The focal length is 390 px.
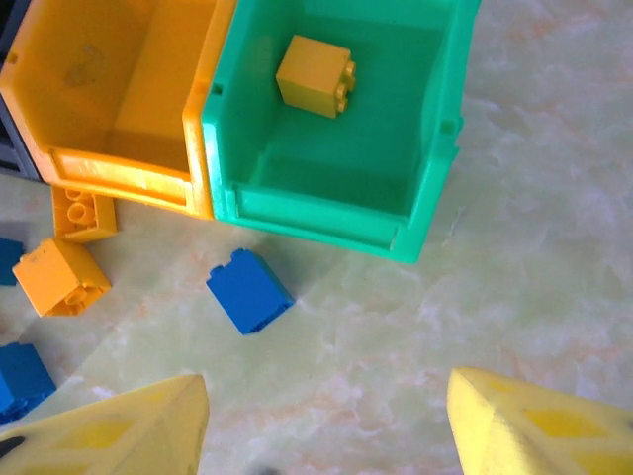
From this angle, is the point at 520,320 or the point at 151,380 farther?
the point at 151,380

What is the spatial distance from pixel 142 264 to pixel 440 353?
8.00 inches

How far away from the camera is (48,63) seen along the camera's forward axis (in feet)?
0.73

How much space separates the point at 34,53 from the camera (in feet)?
0.70

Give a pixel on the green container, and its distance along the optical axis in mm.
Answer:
(326, 213), 210 mm

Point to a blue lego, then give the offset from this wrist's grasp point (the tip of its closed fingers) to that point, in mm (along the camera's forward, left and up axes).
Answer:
[249, 292], offset (125, 41, 6)

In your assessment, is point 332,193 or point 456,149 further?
point 332,193

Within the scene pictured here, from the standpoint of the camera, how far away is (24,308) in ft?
0.88

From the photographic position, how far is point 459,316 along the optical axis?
0.760 feet

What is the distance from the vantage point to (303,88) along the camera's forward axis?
0.785 ft

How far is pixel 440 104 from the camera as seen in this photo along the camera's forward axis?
0.18 metres

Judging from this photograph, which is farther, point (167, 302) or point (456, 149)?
point (167, 302)

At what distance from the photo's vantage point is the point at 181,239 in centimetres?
26.4

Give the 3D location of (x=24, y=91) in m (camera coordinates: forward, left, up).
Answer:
(0.214, 0.165, 0.082)

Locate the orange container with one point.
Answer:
[129, 168]

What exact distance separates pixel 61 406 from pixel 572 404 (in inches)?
11.58

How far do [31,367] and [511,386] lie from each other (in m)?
0.29

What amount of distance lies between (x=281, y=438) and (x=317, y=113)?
0.688ft

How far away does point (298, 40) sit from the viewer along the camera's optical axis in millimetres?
241

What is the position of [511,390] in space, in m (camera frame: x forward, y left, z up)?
(0.076, -0.038, -0.030)
